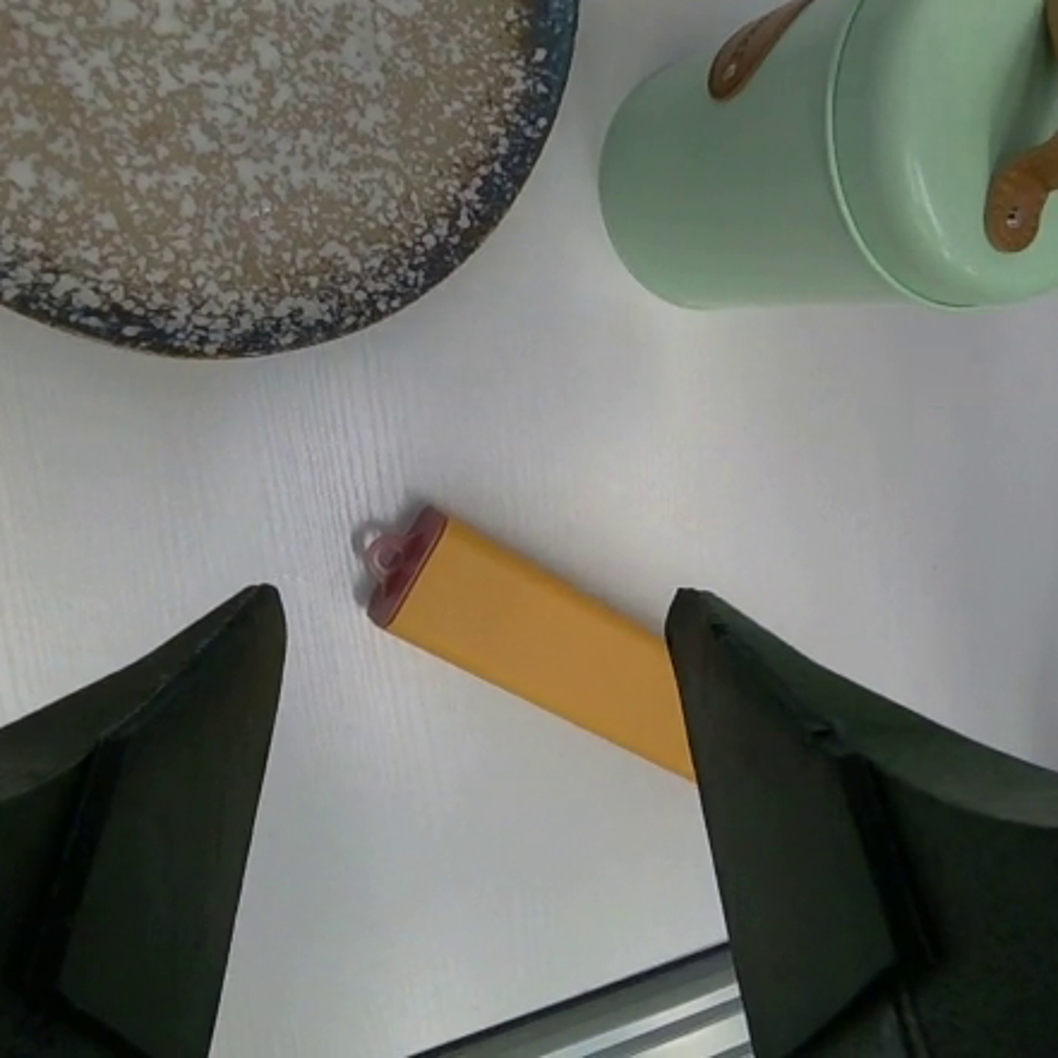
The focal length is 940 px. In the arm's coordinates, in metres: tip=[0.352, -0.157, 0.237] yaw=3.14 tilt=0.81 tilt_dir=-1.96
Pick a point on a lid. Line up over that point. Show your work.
Lid: pixel (963, 157)
Spot straight below the gripper: (273, 465)
Error right in the image ≈ 0.159 m
Error up in the image ≈ 0.096 m
Image right, in the arm's axes = (cos(yaw), sin(yaw)) = (cos(3.14), sin(3.14)) = (-1.000, 0.002)
Image up, in the arm's axes = (-sin(yaw), cos(yaw)) = (-0.002, -1.000)
Move = error right × image right + error up × image up = 0.159 × (-1.000, 0.002) + 0.096 × (-0.002, -1.000) = (-0.159, -0.096) m
Goal = tip + move = (0.352, -0.157) + (-0.159, -0.096) = (0.193, -0.253) m
Distance to move = √((-0.159)² + (-0.096)²) = 0.186 m
Lined up before moving (within 0.02 m)? 0.186 ≥ 0.02, so no
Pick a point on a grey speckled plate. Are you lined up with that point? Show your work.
Grey speckled plate: pixel (200, 133)
Spot straight below the gripper: (273, 465)
Error right in the image ≈ -0.024 m
Error up in the image ≈ 0.118 m
Image right, in the arm's axes = (cos(yaw), sin(yaw)) = (cos(3.14), sin(3.14)) = (-1.000, 0.002)
Image up, in the arm's axes = (-sin(yaw), cos(yaw)) = (-0.002, -1.000)
Move = error right × image right + error up × image up = -0.024 × (-1.000, 0.002) + 0.118 × (-0.002, -1.000) = (0.024, -0.118) m
Goal = tip + move = (0.352, -0.157) + (0.024, -0.118) = (0.376, -0.275) m
Distance to move = √(0.024² + (-0.118)²) = 0.120 m
Lined up (within 0.02 m)? 0.120 ≥ 0.02, so no
